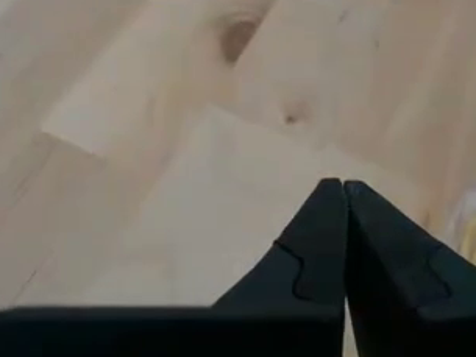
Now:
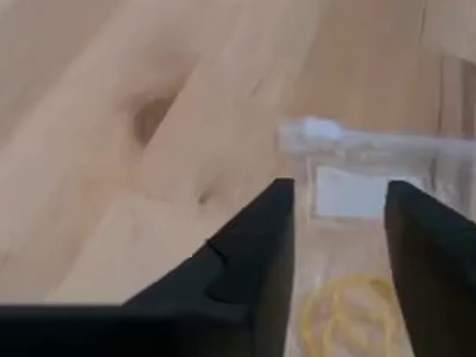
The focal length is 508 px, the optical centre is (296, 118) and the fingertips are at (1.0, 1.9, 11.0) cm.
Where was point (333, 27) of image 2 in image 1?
out of view
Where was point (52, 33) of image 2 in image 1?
out of view
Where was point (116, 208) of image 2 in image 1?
[205, 121]
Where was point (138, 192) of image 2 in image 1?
[225, 109]
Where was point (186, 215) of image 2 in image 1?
[274, 134]
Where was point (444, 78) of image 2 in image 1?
out of view
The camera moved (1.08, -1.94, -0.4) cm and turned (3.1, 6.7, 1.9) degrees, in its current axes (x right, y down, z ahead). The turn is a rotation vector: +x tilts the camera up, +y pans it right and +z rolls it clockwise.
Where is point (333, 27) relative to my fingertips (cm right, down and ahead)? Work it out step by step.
In image 1: out of view, so can't triangulate
Estimated depth: about 26.4 cm
Right of the camera = (x - centre x) * depth / focal length = (333 - 296) * 26.4 / 508 = 1.9 cm
Down from the camera = (y - centre y) * depth / focal length = (27 - 118) * 26.4 / 508 = -4.7 cm
From the fingertips = (right, down, depth) - fingertips = (1.9, -4.7, 26.4) - (1.0, 1.9, 11.0) = (0.9, -6.6, 15.4) cm
Between the fingers? no
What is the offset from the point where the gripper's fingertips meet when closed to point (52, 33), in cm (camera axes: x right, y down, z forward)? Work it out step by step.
In image 1: out of view, so can't triangulate
Estimated depth: about 21.7 cm
Right of the camera = (x - centre x) * depth / focal length = (52 - 296) * 21.7 / 508 = -10.4 cm
Down from the camera = (y - centre y) * depth / focal length = (33 - 118) * 21.7 / 508 = -3.6 cm
From the fingertips = (right, down, depth) - fingertips = (-10.4, -3.6, 21.7) - (1.0, 1.9, 11.0) = (-11.4, -5.5, 10.7) cm
Between the fingers? no
